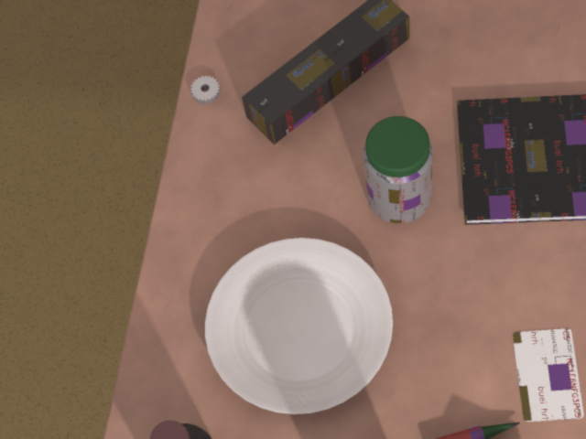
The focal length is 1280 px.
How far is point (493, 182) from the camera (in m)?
1.25
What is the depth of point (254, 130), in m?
1.31
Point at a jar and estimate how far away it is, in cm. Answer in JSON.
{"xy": [398, 169], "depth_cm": 114.8}
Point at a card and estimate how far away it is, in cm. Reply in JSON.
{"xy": [548, 375], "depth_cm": 116.4}
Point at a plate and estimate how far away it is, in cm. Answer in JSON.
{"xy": [298, 326], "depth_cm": 120.4}
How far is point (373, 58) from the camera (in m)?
1.31
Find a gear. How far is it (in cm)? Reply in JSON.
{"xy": [203, 85], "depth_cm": 132.8}
